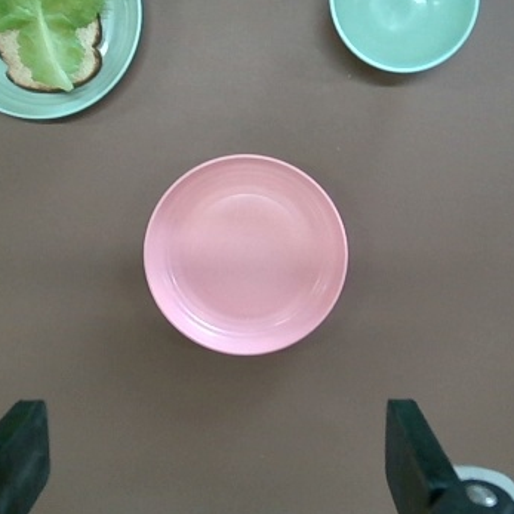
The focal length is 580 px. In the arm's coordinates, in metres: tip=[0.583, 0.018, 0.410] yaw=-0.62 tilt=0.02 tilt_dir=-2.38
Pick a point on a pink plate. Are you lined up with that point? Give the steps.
Pink plate: pixel (245, 237)
Spot straight below the gripper: (247, 212)
Error right in the picture ~ -0.003 m
Error up in the picture ~ -0.027 m
Picture right, in the arm's axes = (cos(yaw), sin(yaw)) = (cos(-0.62), sin(-0.62)) = (0.814, -0.581)
Picture up, in the arm's axes = (-sin(yaw), cos(yaw)) = (0.581, 0.814)
Move = error right * picture right + error up * picture up = -0.003 * (0.814, -0.581) + (-0.027) * (0.581, 0.814) = (-0.018, -0.020) m
New position = tip + move = (0.583, 0.018) + (-0.018, -0.020) = (0.565, -0.002) m
Distance to move = sqrt((-0.018)**2 + (-0.020)**2) = 0.027 m
Lined up (within 0.02 m)? 0.027 >= 0.02, so no
